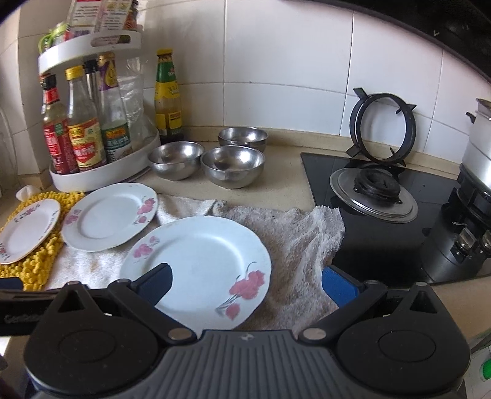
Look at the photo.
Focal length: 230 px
Sweeping your eyes across from the left edge, would the bottle located at <84, 130> be seen before or after the midpoint?
Before.
Splitting the photo down the middle, which half would be wrong to throw away if the bottle located at <84, 130> is needed, left or right?
Left.
